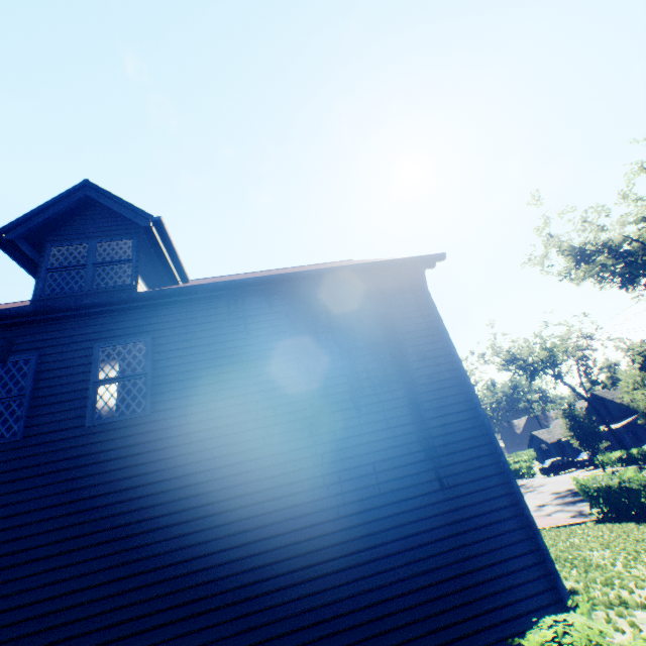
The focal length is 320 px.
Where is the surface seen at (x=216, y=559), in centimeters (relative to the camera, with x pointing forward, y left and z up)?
(483, 159, -354)

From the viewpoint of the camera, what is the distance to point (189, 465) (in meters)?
5.41

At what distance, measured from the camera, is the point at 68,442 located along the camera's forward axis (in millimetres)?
5418

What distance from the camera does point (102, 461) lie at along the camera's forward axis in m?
5.32

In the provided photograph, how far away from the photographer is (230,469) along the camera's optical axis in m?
5.43

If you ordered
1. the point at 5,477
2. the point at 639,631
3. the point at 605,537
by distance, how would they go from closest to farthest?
1. the point at 639,631
2. the point at 5,477
3. the point at 605,537

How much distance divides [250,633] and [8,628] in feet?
10.5

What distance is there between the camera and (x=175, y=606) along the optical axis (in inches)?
179

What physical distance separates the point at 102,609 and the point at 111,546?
0.72 m

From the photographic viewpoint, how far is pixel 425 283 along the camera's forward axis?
748 cm

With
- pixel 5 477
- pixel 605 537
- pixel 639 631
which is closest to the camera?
pixel 639 631

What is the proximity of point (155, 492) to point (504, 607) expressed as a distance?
563 cm

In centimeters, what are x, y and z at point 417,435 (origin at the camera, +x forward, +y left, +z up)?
(597, -175, -208)

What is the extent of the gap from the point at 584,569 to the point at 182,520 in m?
8.18

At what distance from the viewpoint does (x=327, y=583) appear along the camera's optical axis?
15.8ft

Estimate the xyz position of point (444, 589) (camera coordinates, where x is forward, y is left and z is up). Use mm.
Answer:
(4887, -1840, -4039)

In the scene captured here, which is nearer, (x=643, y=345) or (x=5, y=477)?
(x=5, y=477)

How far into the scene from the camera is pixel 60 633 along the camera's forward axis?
430 cm

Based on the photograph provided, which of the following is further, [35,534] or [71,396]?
[71,396]

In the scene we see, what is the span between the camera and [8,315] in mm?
6012

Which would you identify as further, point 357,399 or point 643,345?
point 643,345

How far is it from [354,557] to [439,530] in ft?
4.78

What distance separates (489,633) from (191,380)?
6.15 m
